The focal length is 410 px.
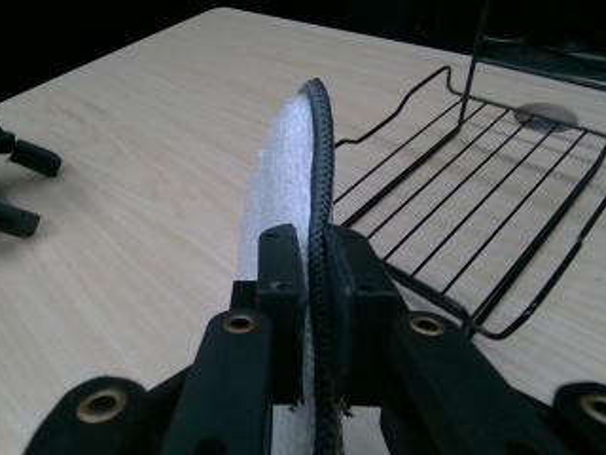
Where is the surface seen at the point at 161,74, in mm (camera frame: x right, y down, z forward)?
(-180, -194, 509)

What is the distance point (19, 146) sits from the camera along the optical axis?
1.135ft

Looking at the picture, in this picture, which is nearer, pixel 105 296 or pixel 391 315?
pixel 391 315

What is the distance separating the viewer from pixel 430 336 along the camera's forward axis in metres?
0.07

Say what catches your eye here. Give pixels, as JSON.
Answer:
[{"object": "insole", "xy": [290, 179]}]

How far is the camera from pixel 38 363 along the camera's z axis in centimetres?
23.9

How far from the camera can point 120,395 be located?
0.05 metres

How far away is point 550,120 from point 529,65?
1.44m

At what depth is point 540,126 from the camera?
362 millimetres

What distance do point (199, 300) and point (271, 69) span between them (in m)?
0.33

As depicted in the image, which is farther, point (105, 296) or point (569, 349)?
point (105, 296)

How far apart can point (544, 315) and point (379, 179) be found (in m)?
0.15

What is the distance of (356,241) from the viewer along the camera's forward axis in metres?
0.09

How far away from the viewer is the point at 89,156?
39.5cm

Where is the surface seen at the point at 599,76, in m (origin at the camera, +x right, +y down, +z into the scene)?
(0.988, -0.505, 1.458)

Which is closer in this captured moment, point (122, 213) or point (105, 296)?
point (105, 296)

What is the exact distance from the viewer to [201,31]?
1.988 feet
